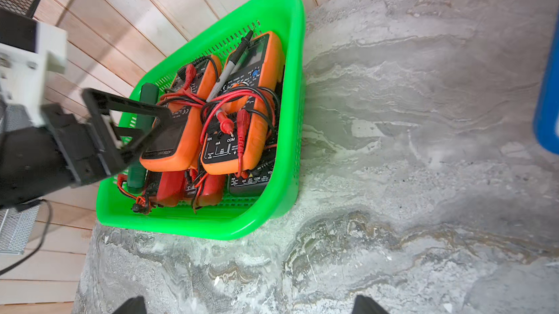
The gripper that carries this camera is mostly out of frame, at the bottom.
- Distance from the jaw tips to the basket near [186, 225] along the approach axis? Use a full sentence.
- Moving straight along its axis, the tool tip reaches the level of the basket near [186, 225] after 120 mm.
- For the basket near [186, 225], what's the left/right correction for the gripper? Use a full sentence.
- Laterally, the basket near [186, 225] lies away from the gripper tips by 66 mm left.
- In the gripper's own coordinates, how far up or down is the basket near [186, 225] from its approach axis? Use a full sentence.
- The TCP, moving up or down in the tool frame to center on the basket near [186, 225], needs to go 48 mm down.
